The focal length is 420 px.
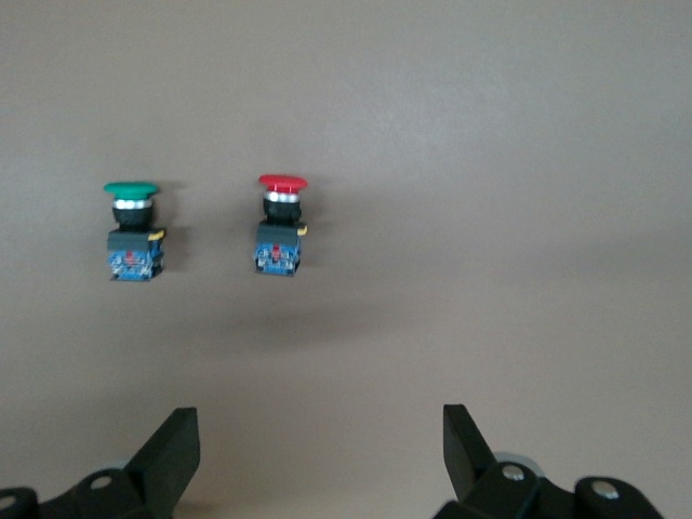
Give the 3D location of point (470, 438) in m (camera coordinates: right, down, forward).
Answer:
(0.036, 0.052, 0.123)

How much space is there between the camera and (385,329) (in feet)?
1.249

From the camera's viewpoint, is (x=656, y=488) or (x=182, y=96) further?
(x=656, y=488)

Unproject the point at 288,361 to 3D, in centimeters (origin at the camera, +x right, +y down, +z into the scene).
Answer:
(-5.6, 9.3, 38.7)

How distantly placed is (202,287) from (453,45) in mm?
290

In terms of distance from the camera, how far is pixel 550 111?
340mm

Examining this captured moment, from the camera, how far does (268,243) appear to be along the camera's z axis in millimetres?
335

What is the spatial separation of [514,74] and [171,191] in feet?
0.978

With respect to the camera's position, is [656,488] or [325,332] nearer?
[325,332]

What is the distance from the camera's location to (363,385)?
0.392 meters

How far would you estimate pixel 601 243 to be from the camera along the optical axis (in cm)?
36.4

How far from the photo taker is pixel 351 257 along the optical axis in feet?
1.203

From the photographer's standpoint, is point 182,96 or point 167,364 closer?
point 182,96

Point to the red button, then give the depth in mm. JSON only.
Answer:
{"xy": [280, 226], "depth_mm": 335}

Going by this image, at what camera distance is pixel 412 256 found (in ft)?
1.202

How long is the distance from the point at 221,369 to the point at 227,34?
11.28 inches

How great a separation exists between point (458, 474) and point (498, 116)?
29.5 cm

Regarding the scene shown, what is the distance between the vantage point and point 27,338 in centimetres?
38.0
